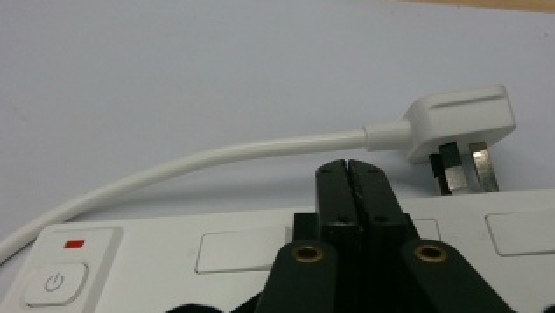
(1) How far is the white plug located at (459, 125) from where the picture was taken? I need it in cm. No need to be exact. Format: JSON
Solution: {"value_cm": 13}
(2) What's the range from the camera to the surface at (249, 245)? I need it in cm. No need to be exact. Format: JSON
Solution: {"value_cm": 12}
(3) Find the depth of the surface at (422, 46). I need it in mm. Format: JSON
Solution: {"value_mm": 214}
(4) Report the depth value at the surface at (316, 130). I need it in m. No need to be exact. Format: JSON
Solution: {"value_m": 0.18}
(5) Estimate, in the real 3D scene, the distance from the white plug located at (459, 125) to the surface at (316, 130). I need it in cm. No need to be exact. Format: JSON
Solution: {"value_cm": 7}
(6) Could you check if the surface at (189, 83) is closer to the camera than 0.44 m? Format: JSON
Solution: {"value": true}
